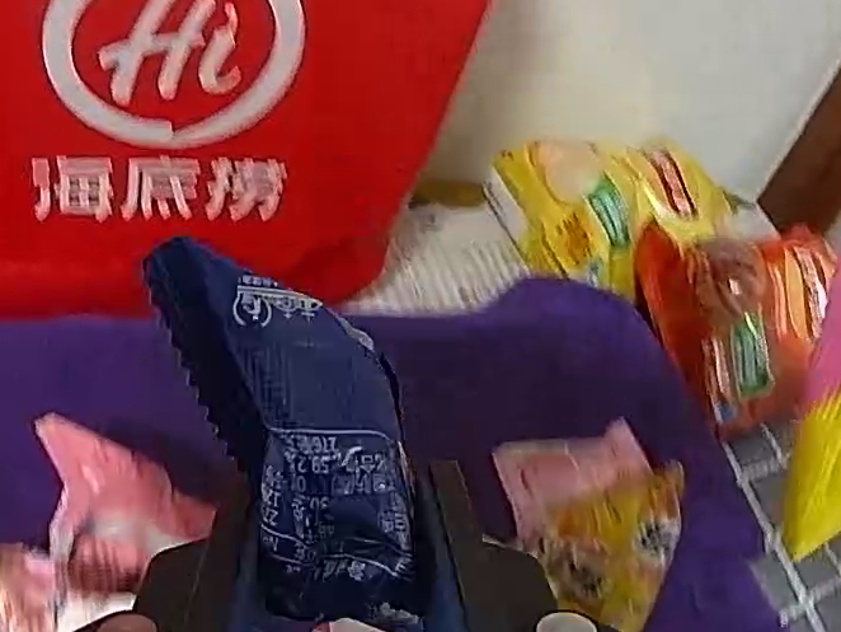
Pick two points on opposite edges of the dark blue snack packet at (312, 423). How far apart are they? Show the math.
True span ≈ 2.3 cm
Endpoints: (231, 453), (395, 394)
Apparent span = √((395 - 231)² + (453 - 394)²) = 174 px
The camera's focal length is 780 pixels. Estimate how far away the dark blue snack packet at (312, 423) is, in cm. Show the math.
Distance = focal length · true span / apparent span = 780 · 2.3 / 174 = 10.3 cm
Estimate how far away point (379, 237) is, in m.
0.349
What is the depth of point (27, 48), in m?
0.223
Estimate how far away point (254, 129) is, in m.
0.275
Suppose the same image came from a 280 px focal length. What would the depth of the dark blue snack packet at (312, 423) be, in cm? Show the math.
Distance = focal length · true span / apparent span = 280 · 2.3 / 174 = 3.7 cm
